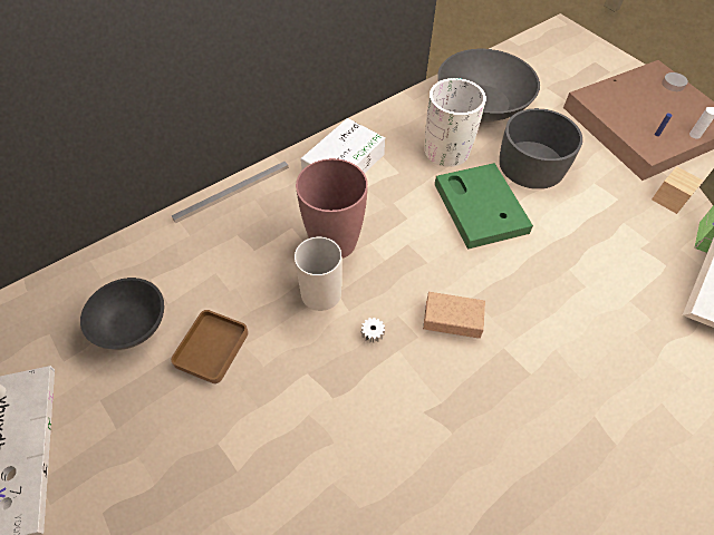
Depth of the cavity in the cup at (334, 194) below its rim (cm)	9.1
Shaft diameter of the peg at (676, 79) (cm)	2.9
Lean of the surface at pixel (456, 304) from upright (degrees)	90
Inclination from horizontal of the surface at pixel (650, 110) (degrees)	0
